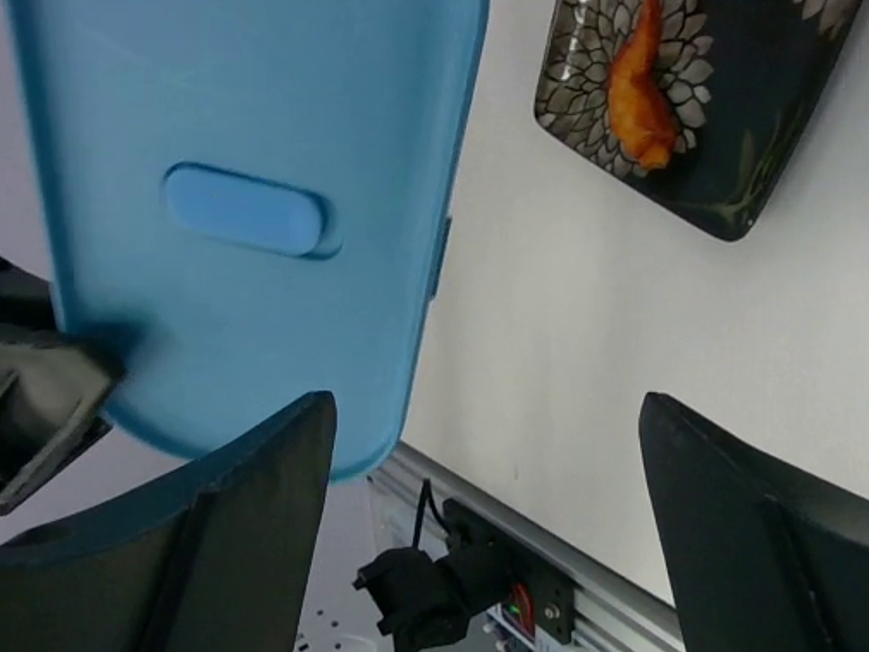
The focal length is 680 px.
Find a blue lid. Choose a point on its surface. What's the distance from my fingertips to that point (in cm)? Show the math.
Where the fingertips would meet: pixel (485, 403), depth ≈ 14.9 cm
Blue lid: pixel (248, 67), depth ≈ 14.9 cm
Ahead = object depth − fingertip depth = 14.9 − 14.9 = 0.0 cm
Right of the fingertips ≈ -5.3 cm
Down from the fingertips ≈ -7.5 cm
Distance = √(ahead² + right² + down²) = √(0.0² + (-5.3)² + (-7.5)²) = 9.2 cm
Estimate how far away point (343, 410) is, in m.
0.201
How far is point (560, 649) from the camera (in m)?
0.624
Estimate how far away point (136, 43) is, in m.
0.149
